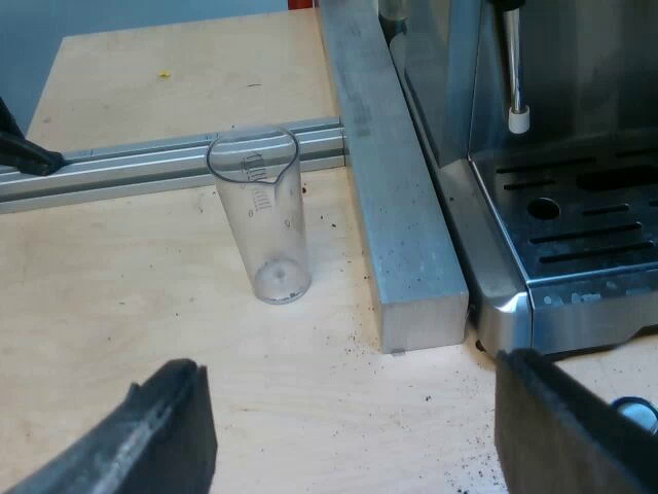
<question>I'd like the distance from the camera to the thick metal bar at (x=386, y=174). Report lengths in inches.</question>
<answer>Approx. 16.5 in.</answer>
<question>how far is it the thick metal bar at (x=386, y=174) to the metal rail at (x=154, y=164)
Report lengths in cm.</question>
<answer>Approx. 19.0 cm.</answer>
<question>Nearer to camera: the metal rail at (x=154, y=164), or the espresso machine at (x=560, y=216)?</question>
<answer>The espresso machine.</answer>
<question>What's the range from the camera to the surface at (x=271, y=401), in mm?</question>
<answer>Approx. 368 mm.</answer>
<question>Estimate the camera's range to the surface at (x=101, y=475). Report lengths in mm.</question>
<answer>Approx. 78 mm.</answer>
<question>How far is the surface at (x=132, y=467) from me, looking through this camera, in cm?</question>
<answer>Approx. 8.1 cm.</answer>
